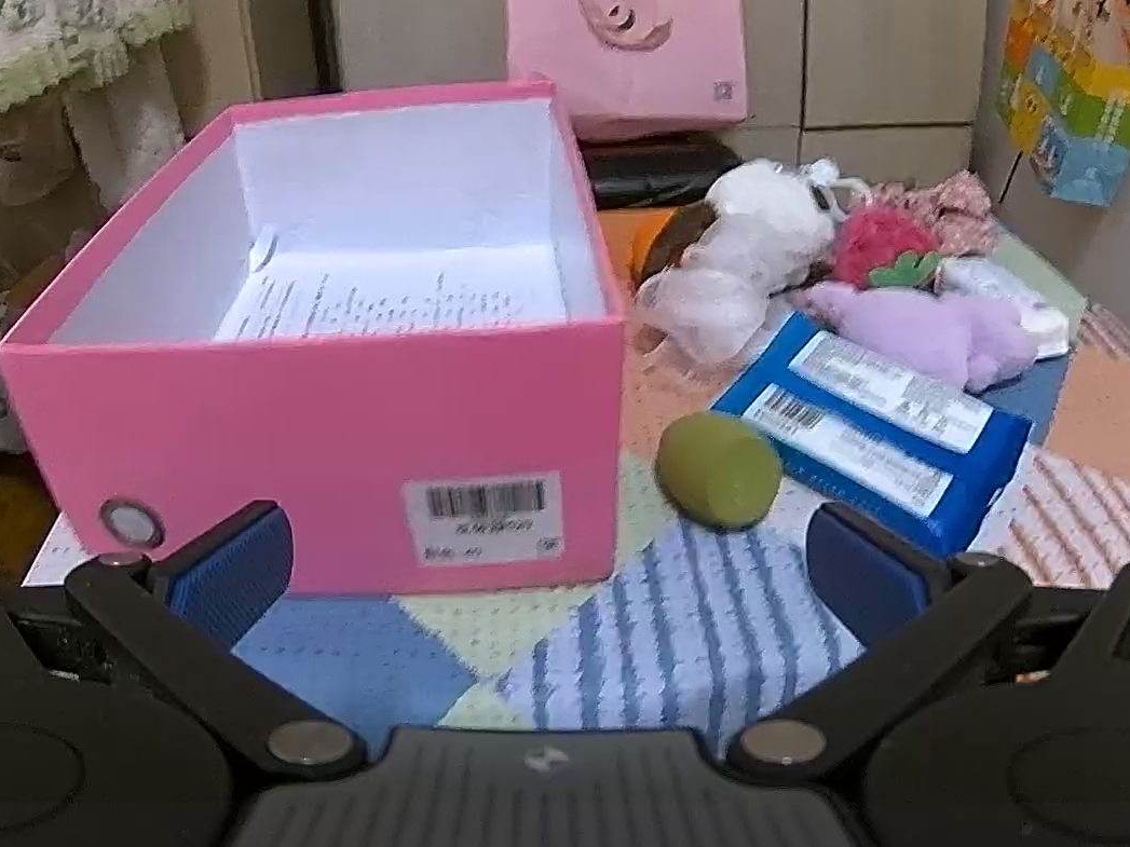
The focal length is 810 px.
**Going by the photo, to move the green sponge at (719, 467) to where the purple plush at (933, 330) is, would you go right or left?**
right

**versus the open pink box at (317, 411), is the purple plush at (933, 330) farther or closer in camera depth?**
farther

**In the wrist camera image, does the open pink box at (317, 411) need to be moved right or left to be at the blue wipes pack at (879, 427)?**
right

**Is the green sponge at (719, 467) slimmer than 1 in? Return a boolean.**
false

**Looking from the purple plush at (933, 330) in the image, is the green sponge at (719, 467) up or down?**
down

